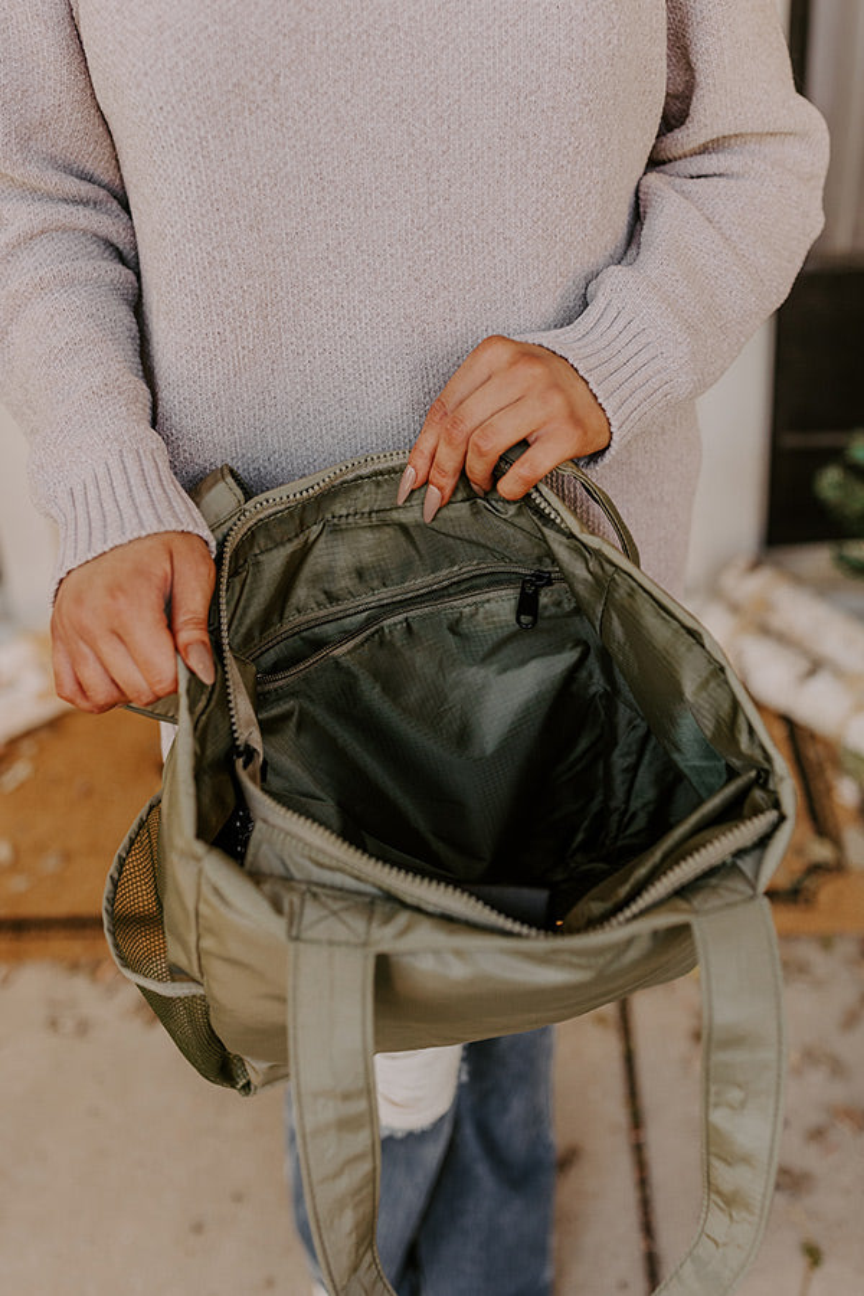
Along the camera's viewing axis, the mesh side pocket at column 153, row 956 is one hundred fifteen centimetres out.
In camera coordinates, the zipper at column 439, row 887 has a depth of ninety-eight centimetres.
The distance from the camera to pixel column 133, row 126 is one hundred thirteen centimetres.
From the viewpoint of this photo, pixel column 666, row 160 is one hundred thirty-two centimetres away.
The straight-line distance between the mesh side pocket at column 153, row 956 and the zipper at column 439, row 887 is twenty-seven centimetres.
